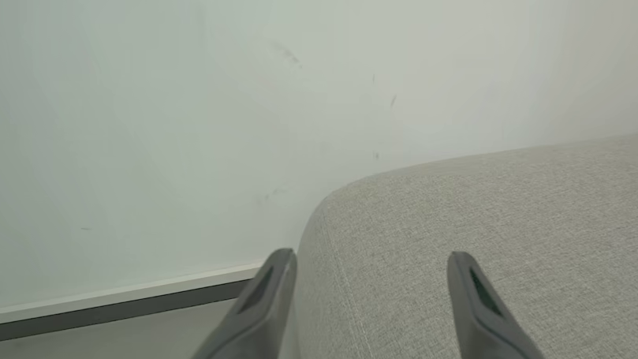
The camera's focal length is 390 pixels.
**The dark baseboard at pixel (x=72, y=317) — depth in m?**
0.720 metres

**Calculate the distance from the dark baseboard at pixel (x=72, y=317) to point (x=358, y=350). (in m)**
0.684 metres

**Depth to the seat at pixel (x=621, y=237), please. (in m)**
0.234 metres

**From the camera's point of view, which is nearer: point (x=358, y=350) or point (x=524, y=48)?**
point (x=358, y=350)

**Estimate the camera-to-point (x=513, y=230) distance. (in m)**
0.270 metres

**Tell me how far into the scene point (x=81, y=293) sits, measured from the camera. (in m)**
0.709 metres

